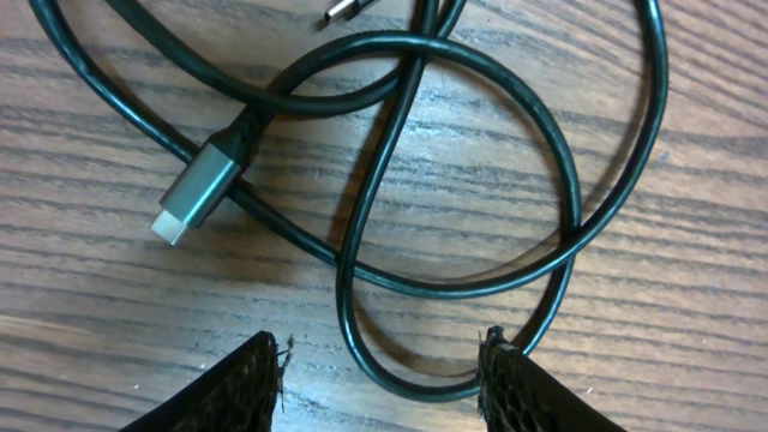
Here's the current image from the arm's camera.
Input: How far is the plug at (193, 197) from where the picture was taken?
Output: approx. 10 centimetres
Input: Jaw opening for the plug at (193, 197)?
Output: approx. 1 centimetre
